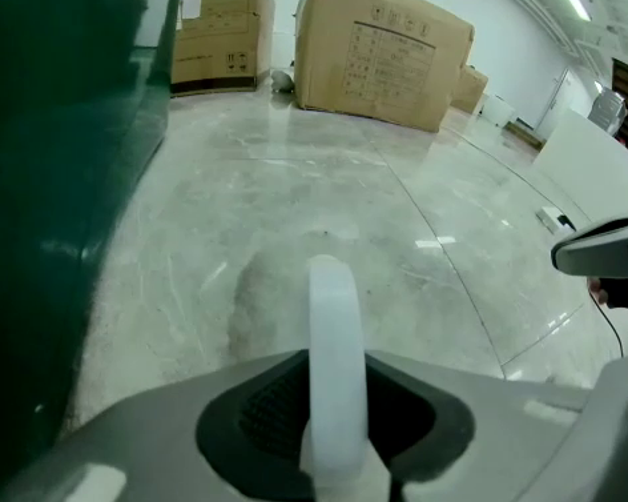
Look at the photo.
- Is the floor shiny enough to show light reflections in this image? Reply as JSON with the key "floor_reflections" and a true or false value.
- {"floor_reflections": true}
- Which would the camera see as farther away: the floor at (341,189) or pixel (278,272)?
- The floor at (341,189) is further away.
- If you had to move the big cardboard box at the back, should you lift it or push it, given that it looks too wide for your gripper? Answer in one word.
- Push
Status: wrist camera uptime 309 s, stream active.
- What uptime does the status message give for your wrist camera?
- The wrist camera's uptime is 309 s.
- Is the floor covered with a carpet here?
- No, it's bare and shiny.
